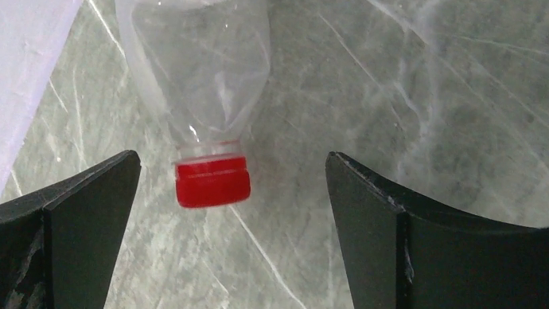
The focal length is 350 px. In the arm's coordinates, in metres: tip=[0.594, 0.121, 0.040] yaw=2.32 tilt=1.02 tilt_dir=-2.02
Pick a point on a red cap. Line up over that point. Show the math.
Red cap: pixel (213, 181)
Going straight down, the gripper lands at: (233, 159)
Gap right in the picture ~ 0.001 m
Gap up in the picture ~ -0.008 m
Picture right, in the arm's axes = (cos(yaw), sin(yaw)) = (cos(2.32), sin(2.32)) = (-0.681, 0.732)
Picture up, in the arm's axes = (-sin(yaw), cos(yaw)) = (-0.732, -0.681)
Move = gap right * picture right + gap up * picture up = 0.001 * (-0.681, 0.732) + (-0.008) * (-0.732, -0.681) = (0.005, 0.006) m
Goal = tip + move = (0.594, 0.121) + (0.005, 0.006) = (0.599, 0.127) m
Distance to move = sqrt(0.005**2 + 0.006**2) = 0.008 m
Lined up already (within 0.02 m)? 0.008 < 0.02, so yes
